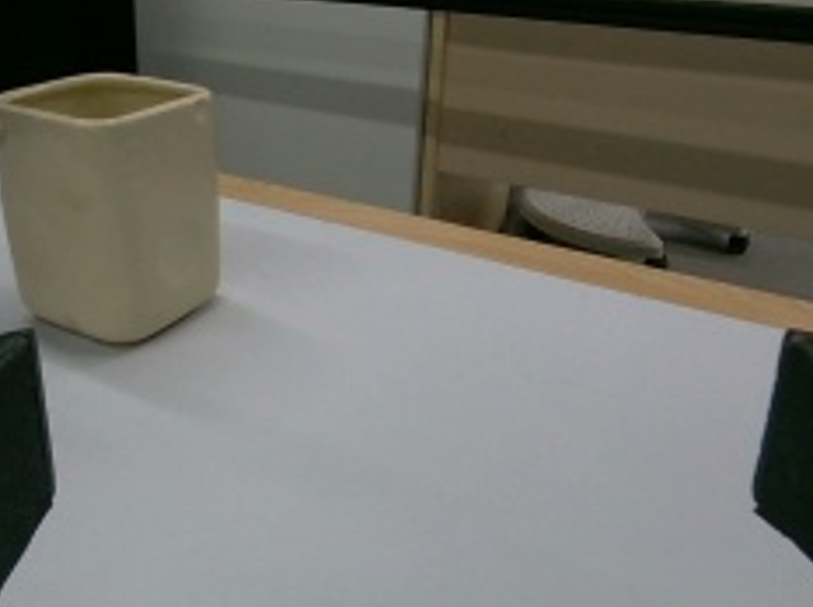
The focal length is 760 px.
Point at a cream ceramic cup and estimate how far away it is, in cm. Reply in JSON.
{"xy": [102, 137], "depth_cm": 30.1}
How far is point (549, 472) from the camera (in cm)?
28.1
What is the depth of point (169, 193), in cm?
33.4
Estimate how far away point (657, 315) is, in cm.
39.4
